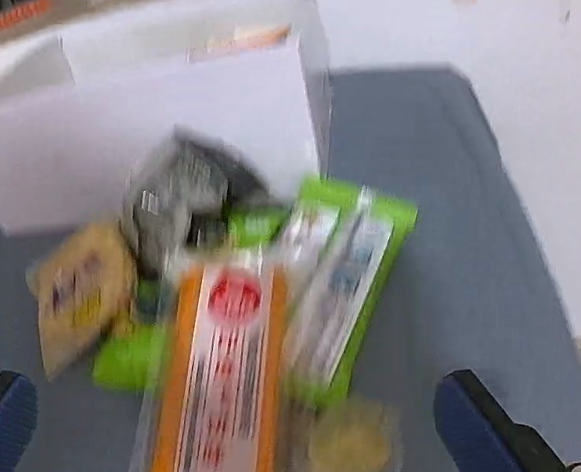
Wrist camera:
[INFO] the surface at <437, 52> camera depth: 51.3 cm
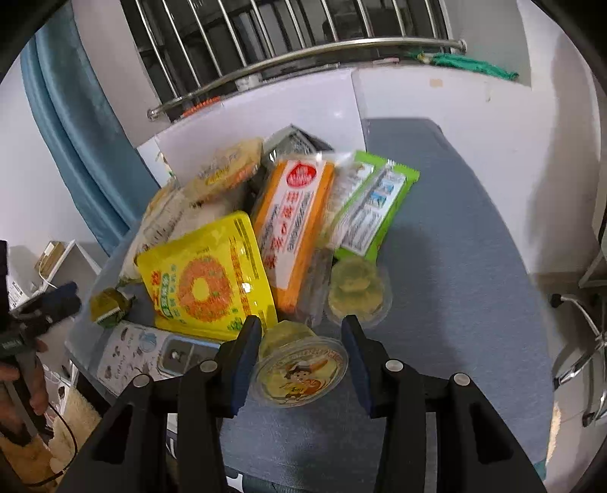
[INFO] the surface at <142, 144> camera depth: 57.0 cm
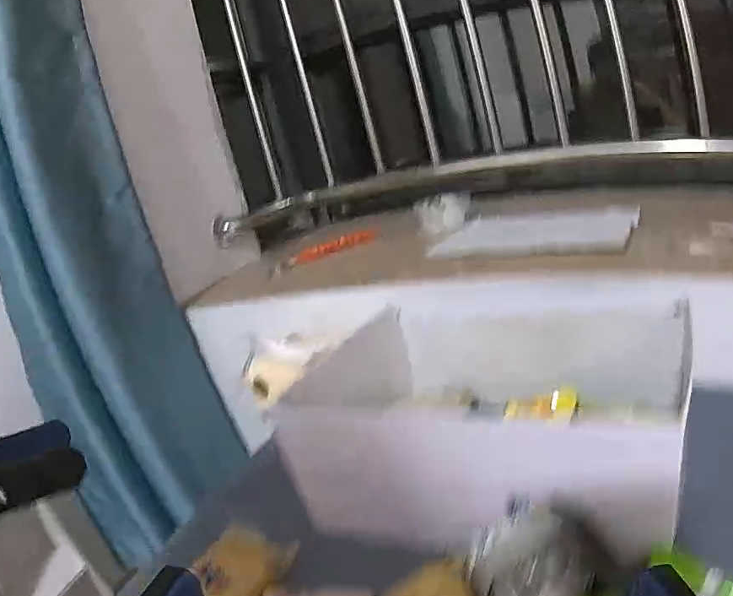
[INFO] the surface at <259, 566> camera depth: 35.1 cm
